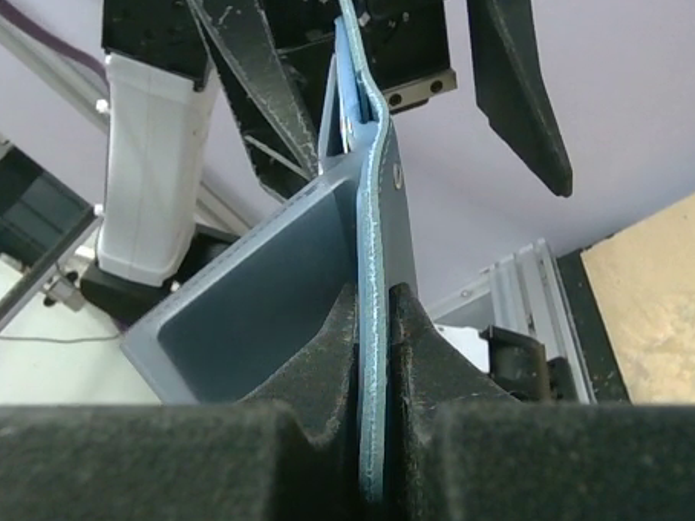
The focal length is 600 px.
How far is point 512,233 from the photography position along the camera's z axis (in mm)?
781

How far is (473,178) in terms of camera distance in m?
0.730

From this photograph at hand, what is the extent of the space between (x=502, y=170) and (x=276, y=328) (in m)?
0.636

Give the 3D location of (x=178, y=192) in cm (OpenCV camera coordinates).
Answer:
(-11.0, -4.5, 39.6)

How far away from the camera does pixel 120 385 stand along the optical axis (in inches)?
120.56

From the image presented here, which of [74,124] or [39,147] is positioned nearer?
[74,124]

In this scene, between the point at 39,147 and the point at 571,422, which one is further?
the point at 39,147

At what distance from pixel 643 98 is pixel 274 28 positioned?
0.544 m

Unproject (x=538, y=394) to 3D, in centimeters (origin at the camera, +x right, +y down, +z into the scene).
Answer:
(15.8, 11.1, 49.4)

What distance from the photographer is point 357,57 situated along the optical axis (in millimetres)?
156

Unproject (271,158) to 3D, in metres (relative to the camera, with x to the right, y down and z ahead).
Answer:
(-0.030, -0.041, 0.242)

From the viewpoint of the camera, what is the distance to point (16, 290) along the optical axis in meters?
1.126

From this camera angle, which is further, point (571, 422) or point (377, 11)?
point (377, 11)

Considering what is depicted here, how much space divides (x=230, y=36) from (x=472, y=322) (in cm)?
64.3

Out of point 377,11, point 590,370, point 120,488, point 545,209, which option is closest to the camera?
point 120,488

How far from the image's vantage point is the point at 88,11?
0.633 meters

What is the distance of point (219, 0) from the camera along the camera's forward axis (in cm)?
19.5

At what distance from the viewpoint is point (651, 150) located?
0.670m

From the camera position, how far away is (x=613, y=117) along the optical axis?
25.64 inches

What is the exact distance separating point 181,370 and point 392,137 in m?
0.067

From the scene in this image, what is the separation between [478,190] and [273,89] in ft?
1.881

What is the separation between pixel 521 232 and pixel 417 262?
0.149 metres

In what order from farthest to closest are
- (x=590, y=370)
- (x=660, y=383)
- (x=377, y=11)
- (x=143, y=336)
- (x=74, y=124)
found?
(x=74, y=124)
(x=590, y=370)
(x=660, y=383)
(x=377, y=11)
(x=143, y=336)
